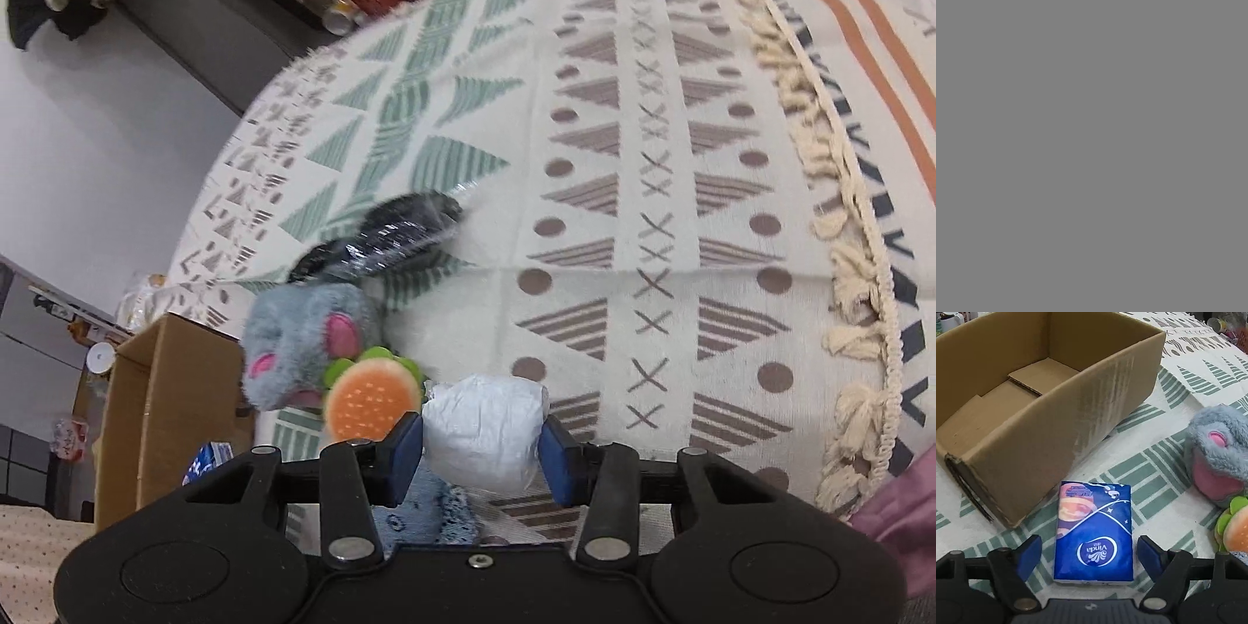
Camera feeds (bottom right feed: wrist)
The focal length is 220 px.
which one is more distant the patterned blanket located at x=1155, y=463 or the grey plush located at x=1232, y=455 -> That would be the patterned blanket.
What depth does the camera see the blue tissue pack located at x=1093, y=533 at, in m? -> I'd estimate 0.131 meters.
I'm wondering how far the patterned blanket located at x=1155, y=463 is from the blue tissue pack located at x=1093, y=533. Give it in m. -> Straight line: 0.095 meters.
distance from camera to the burger plush located at x=1243, y=526, in m? -> The camera is 0.134 meters from the burger plush located at x=1243, y=526.
